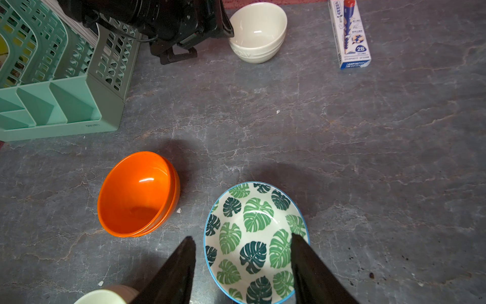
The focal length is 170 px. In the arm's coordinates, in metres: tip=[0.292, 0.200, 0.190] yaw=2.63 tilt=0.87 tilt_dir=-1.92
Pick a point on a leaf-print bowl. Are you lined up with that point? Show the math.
Leaf-print bowl: at (252, 236)
Going straight down, the gripper lands at: (262, 233)
Gap right in the image ~ -0.014 m
Gap up in the image ~ -0.004 m
Image right, in the arm's axes = (cos(yaw), sin(yaw)) = (cos(2.63), sin(2.63)) = (-0.872, 0.490)
Image up, in the arm's axes = (-sin(yaw), cos(yaw)) = (-0.490, -0.872)
Move = gap right * image right + gap up * image up = -0.014 * (-0.872, 0.490) + (-0.004) * (-0.490, -0.872) = (0.014, -0.003) m
Target = tip + move = (0.292, 0.200) + (0.014, -0.003) = (0.306, 0.197) m
Distance to move = sqrt(0.014**2 + (-0.003)**2) = 0.014 m
Lined up (within 0.02 m)? 0.014 < 0.02, so yes
